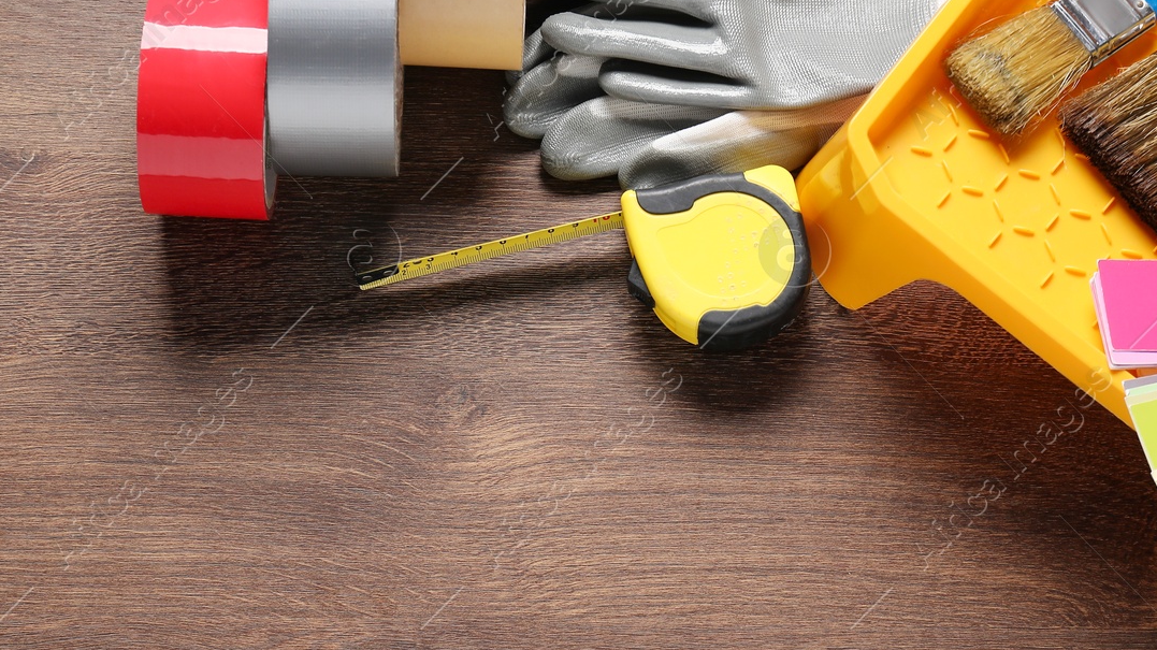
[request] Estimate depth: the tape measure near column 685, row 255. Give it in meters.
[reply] 0.502 meters
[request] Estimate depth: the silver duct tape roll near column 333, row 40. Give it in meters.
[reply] 0.476 meters
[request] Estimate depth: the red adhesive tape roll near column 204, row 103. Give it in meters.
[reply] 0.478 meters
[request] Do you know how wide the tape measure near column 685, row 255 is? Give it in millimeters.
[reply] 62 millimeters
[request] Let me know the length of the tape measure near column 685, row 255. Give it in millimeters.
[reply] 175 millimeters
